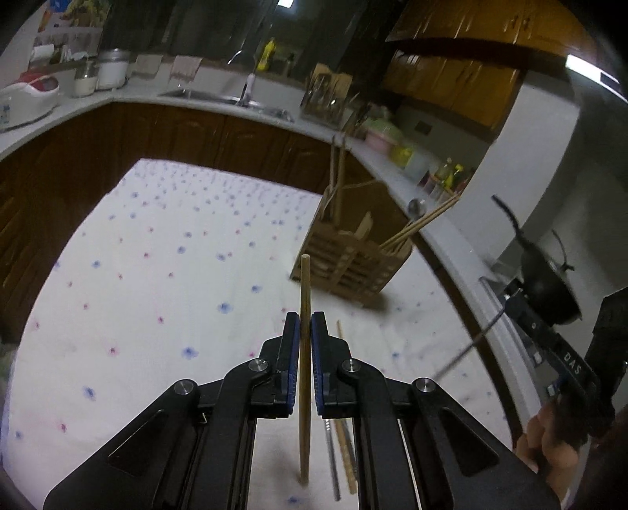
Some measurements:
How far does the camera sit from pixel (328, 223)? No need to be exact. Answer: I'd say 32 centimetres.
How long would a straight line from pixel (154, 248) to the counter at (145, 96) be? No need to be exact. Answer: It's about 122 centimetres.
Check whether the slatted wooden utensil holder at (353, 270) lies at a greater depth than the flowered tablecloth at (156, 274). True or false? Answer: True
